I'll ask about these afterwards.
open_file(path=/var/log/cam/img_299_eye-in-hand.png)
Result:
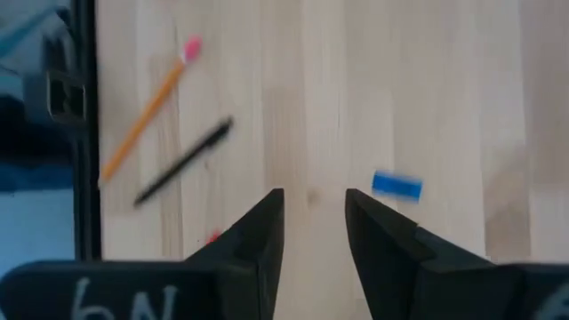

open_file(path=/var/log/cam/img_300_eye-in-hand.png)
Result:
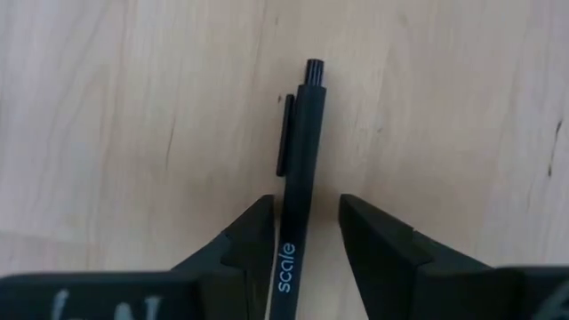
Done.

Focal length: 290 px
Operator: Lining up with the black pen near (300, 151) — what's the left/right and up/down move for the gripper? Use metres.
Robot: You'd go 0.005 m left and 0.023 m up.
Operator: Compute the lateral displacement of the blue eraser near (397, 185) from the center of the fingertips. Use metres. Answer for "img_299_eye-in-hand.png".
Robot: I'd say 0.110 m right.
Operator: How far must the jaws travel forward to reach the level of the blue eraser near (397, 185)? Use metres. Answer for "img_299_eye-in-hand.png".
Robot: 0.184 m from the fingertips.
